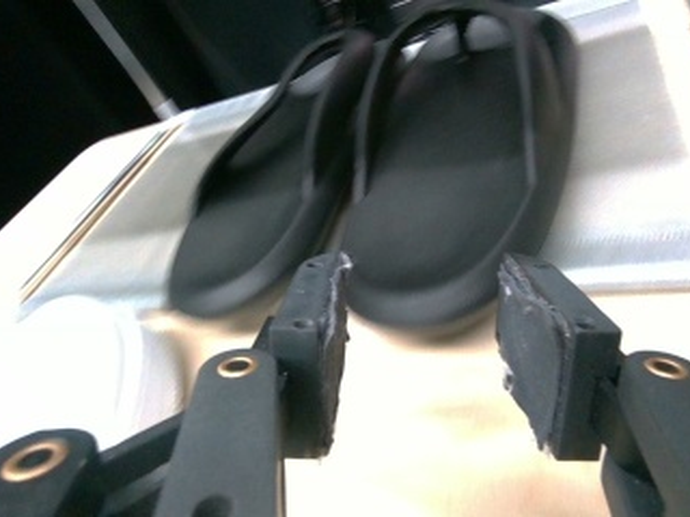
From the lens, pixel (x=361, y=117) is about 234 mm away.
The z-distance from the camera to pixel (x=307, y=235) is 230 mm.
Relative to the camera, pixel (x=359, y=442) sits at a depth of 177 mm.
Pixel (x=591, y=496) and pixel (x=335, y=192) differ in depth, and the closer of them is pixel (x=591, y=496).
